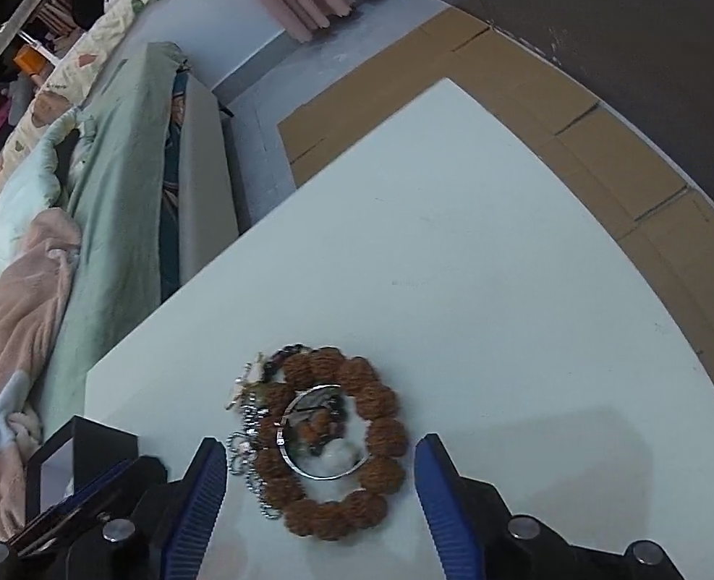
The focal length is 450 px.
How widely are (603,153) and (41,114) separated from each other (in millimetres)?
1921

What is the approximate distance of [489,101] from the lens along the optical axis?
2.957ft

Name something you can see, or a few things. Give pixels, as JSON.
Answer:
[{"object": "bracelet", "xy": [383, 406]}, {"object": "silver bangle", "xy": [288, 449]}]

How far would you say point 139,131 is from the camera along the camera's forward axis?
2.797ft

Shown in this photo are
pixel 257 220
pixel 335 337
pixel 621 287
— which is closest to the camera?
pixel 621 287

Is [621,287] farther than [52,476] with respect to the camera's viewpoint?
No

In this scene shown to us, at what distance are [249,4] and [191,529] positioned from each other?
178.5cm

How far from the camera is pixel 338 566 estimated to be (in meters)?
0.183

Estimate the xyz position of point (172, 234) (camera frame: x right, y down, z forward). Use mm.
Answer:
(-345, -109, 785)

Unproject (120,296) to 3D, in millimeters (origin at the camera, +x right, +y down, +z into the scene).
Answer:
(-315, 5, 537)

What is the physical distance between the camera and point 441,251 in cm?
23.3

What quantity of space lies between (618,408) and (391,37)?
4.565 ft

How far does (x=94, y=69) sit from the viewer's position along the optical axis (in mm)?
1355

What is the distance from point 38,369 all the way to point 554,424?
61.4cm

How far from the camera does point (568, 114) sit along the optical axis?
2.529 feet

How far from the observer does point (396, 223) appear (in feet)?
0.854

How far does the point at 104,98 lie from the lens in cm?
116.4

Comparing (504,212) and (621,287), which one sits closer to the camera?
(621,287)
